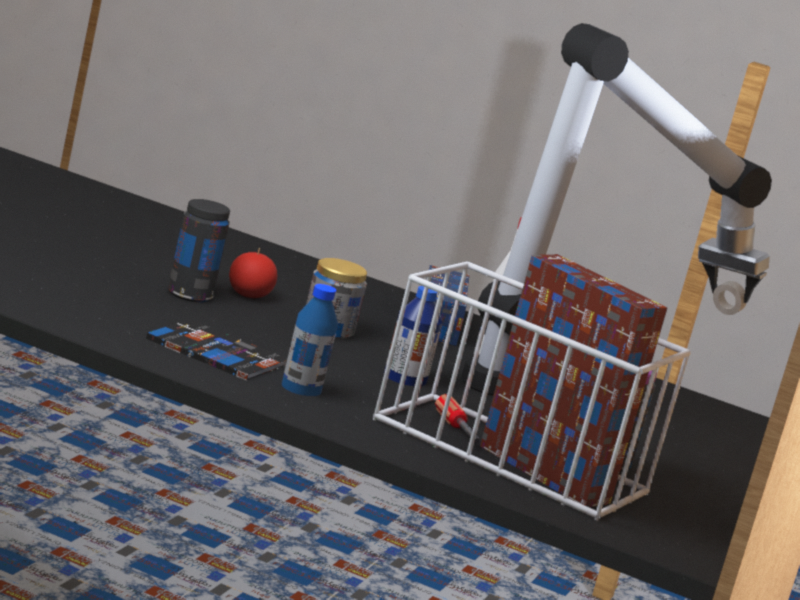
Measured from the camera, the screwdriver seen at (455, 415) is 9.4 feet away.
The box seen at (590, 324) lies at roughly 8.8 feet from the camera.
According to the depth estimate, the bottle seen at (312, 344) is 9.3 feet from the camera.
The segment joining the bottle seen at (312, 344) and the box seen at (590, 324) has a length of 1.3 feet.
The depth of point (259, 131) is 20.1 feet.
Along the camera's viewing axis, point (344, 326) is 10.2 feet out.
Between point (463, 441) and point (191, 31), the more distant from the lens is point (191, 31).
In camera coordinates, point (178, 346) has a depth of 9.5 feet.
